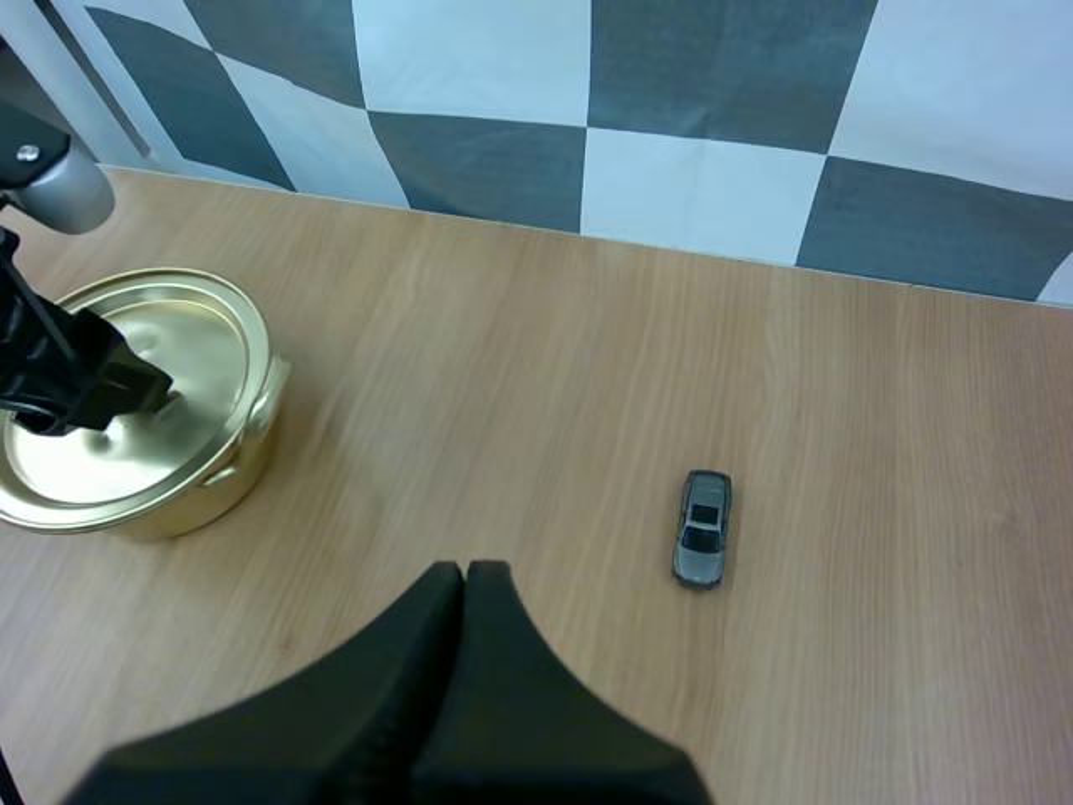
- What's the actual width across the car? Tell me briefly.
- It measures about 1.0in.
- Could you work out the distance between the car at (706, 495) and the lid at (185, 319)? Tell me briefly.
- 12.5in or so.
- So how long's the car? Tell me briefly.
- close to 2.6in
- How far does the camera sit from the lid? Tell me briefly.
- Depth: 14.9in.
